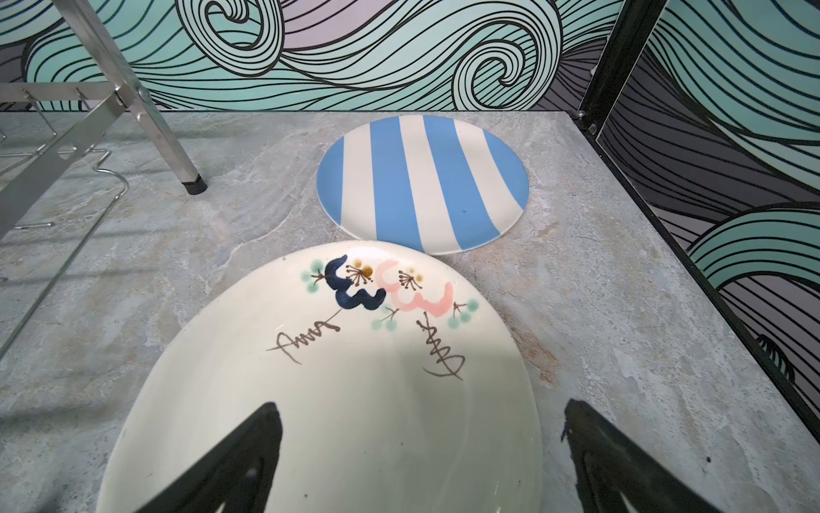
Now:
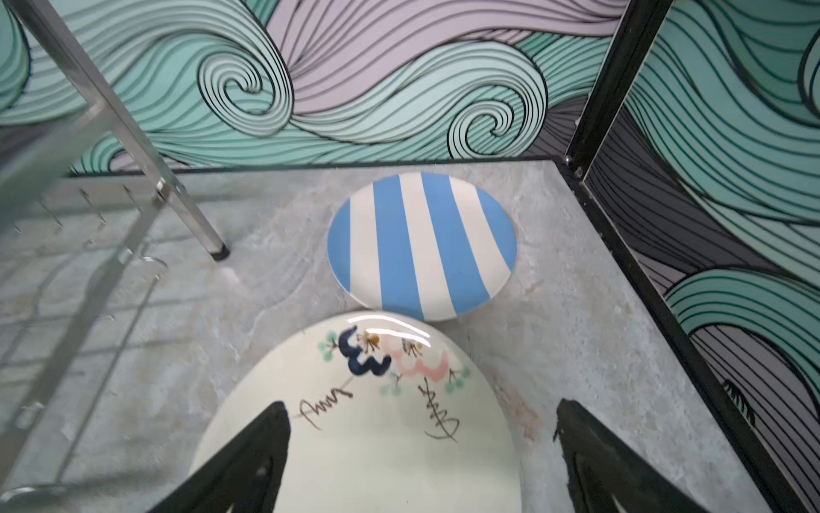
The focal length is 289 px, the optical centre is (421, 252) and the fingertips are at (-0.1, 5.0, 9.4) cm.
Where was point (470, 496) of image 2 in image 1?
[479, 442]
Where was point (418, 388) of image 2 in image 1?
[416, 323]
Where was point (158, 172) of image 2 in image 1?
[121, 76]
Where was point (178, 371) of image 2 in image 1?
[138, 302]
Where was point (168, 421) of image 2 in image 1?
[121, 353]
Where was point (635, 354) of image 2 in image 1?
[665, 297]
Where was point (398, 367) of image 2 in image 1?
[394, 301]
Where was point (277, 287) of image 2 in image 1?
[258, 221]
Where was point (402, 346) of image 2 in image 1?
[399, 278]
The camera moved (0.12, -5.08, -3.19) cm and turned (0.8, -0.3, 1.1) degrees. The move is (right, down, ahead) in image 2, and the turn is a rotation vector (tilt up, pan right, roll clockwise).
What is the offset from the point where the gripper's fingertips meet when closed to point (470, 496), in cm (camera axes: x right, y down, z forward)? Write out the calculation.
In image 1: (479, 442)
Lens distortion: small, but non-square pixels can throw off triangulation
Estimated depth ≈ 18.5 cm
Right of the camera ≈ 3.1 cm
Down from the camera ≈ 14.7 cm
Offset = (right, down, depth) - fingertips = (3.1, 14.7, 18.5) - (-0.1, 5.0, 9.4) = (3.2, 9.7, 9.1) cm
Between the fingers? no
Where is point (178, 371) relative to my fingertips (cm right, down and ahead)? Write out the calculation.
In image 1: (138, 302)
Lens distortion: small, but non-square pixels can throw off triangulation
Estimated depth ≈ 23.1 cm
Right of the camera ≈ -19.6 cm
Down from the camera ≈ 8.9 cm
Offset = (right, down, depth) - fingertips = (-19.6, 8.9, 23.1) - (-0.1, 5.0, 9.4) = (-19.5, 3.9, 13.7) cm
Between the fingers? no
